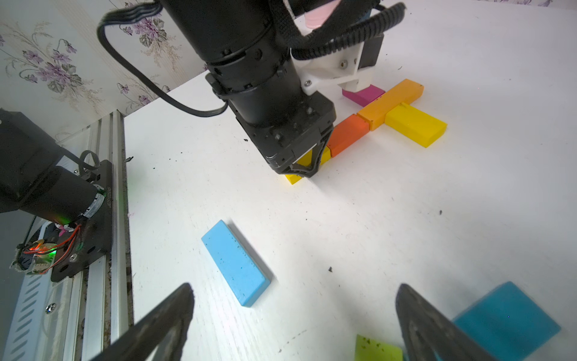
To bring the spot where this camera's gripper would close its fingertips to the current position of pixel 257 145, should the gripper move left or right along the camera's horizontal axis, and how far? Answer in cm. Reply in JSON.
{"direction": "left", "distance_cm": 2.7}

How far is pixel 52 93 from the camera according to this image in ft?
1.430

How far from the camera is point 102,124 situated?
484 mm

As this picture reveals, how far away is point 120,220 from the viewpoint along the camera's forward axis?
0.947 feet

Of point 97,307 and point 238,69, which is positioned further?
point 97,307

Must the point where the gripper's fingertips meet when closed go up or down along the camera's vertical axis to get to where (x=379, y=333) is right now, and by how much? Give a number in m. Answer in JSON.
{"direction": "down", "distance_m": 0.058}

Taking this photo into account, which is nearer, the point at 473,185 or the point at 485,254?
the point at 485,254

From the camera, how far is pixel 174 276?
220mm

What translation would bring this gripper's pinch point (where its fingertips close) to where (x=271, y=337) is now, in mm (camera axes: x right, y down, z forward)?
(-16, 72, 73)

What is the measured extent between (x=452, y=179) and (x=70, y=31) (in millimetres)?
695

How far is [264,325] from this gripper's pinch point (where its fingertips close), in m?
0.106

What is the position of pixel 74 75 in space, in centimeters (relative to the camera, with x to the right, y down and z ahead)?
(-47.0, -21.0, 44.1)

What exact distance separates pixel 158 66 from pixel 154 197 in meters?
0.382

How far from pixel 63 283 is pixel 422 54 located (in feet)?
1.931

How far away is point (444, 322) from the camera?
2.75 inches

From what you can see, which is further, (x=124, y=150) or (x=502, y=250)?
(x=124, y=150)

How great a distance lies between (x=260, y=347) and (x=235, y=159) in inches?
8.35

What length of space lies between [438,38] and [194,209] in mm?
466

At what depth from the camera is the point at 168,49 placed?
19.79 inches

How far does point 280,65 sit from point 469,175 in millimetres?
209

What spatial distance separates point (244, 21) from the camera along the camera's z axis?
0.113 m

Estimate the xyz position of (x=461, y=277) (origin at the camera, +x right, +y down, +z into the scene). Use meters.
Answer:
(0.135, 0.072, 0.159)

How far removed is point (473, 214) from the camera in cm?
18.2

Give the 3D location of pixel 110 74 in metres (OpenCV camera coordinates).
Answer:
(-0.418, -0.227, 0.469)

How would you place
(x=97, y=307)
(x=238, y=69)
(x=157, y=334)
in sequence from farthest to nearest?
(x=97, y=307) → (x=238, y=69) → (x=157, y=334)

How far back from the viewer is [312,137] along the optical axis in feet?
0.542

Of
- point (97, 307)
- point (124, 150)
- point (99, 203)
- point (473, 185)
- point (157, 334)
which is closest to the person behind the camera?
point (157, 334)
